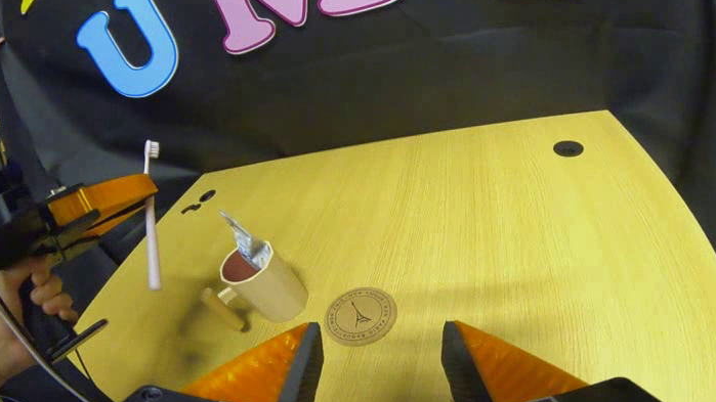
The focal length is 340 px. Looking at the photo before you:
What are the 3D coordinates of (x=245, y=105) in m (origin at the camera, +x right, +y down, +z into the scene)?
(-0.262, -0.245, 0.699)

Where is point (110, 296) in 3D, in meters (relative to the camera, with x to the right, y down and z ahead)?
(-0.601, 0.269, 0.596)

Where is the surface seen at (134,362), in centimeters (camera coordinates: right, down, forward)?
(-38.0, 31.5, 39.4)

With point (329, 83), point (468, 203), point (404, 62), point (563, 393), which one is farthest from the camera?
point (329, 83)

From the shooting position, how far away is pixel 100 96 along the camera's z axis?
690mm

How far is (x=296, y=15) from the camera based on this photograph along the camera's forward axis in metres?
0.502

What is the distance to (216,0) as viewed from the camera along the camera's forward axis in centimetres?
48.0

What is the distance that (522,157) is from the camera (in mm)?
487

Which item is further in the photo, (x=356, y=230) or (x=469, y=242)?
(x=356, y=230)

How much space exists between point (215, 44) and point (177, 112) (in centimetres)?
25.1

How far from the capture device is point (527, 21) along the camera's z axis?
420 mm

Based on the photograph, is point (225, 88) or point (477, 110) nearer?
point (477, 110)

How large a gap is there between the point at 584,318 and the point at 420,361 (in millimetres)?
165

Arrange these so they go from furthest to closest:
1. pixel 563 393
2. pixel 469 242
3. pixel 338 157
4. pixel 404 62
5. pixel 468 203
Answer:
pixel 338 157 → pixel 404 62 → pixel 468 203 → pixel 469 242 → pixel 563 393

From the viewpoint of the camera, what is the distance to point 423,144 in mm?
641

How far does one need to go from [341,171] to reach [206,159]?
447 mm

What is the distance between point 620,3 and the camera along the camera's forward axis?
1.025ft

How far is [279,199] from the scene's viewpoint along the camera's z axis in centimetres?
66.3

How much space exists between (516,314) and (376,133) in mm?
532

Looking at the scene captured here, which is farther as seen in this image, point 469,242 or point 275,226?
point 275,226

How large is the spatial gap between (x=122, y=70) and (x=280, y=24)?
1.540 ft

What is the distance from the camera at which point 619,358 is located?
185mm

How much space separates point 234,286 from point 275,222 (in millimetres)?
262
